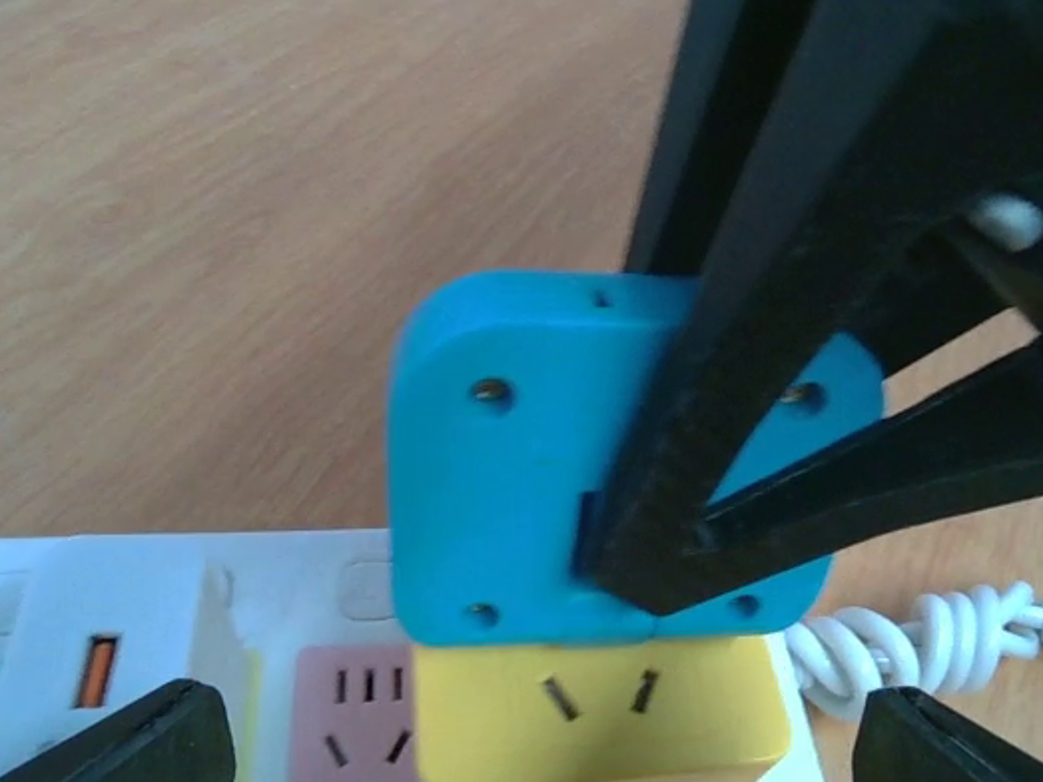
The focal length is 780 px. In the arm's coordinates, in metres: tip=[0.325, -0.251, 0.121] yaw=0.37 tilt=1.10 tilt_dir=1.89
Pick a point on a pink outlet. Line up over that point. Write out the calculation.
Pink outlet: pixel (353, 743)
Going straight down, the gripper lands at: (532, 775)
Error right in the image: about -0.036 m
Error up in the image: about 0.021 m
Image right, in the arm's axes = (cos(yaw), sin(yaw)) = (cos(0.37), sin(0.37)) = (0.932, 0.362)
Image up, in the arm's axes = (-sin(yaw), cos(yaw)) = (-0.362, 0.932)
Move = error right * image right + error up * image up = -0.036 * (0.932, 0.362) + 0.021 * (-0.362, 0.932) = (-0.041, 0.007) m
Target = tip + move = (0.325, -0.251) + (-0.041, 0.007) = (0.284, -0.244) m
Length of the move = sqrt((-0.041)^2 + 0.007^2) = 0.042 m
Lined up before moving (within 0.02 m)? 0.042 >= 0.02, so no
